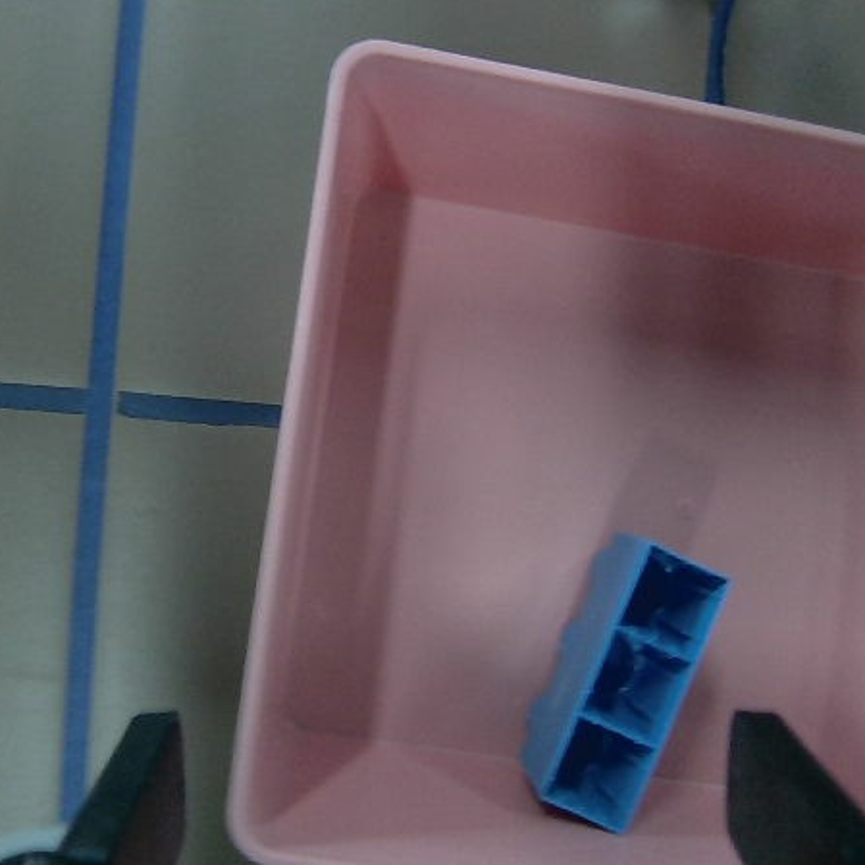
fingertips to the blue block along approach axis (centimeters): 15
the blue block sideways distance from gripper (centimeters; count right as positive): 7
